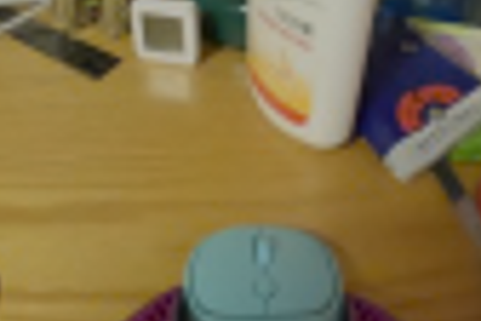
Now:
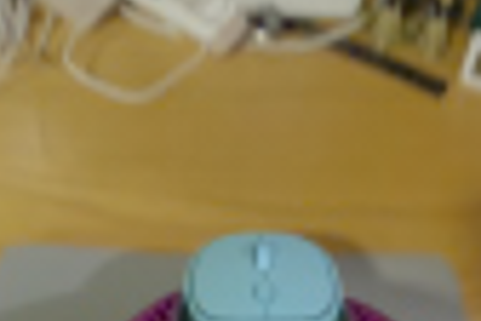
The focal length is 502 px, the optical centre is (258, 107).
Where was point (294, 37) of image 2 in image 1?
out of view
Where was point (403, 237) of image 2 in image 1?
out of view
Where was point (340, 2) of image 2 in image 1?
out of view
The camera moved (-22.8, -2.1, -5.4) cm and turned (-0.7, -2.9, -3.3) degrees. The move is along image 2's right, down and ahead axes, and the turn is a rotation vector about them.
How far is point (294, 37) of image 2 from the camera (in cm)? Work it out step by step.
In image 1: out of view, so can't triangulate
Depth ≈ 42.1 cm
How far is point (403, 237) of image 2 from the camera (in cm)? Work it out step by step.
In image 1: out of view, so can't triangulate
Depth ≈ 28.0 cm
